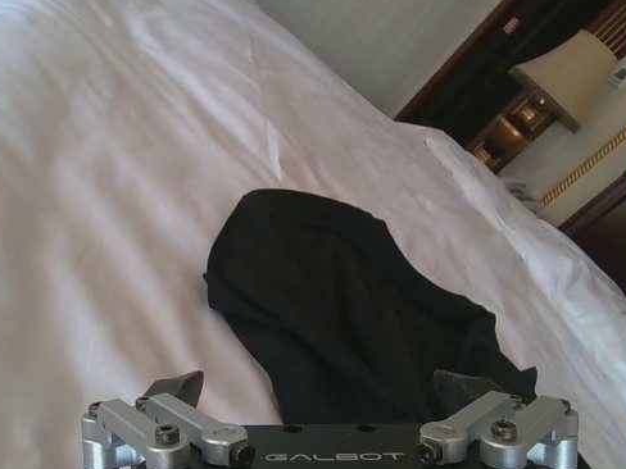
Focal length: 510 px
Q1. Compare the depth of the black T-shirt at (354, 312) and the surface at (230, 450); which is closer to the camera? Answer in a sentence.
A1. The surface at (230, 450) is closest.

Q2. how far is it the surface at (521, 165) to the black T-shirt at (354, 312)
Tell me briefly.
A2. Around 2.60 m, point to point.

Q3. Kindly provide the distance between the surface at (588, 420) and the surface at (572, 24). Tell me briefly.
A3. About 3.51 m.

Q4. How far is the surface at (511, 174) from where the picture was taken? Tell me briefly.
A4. Depth: 2.73 m.

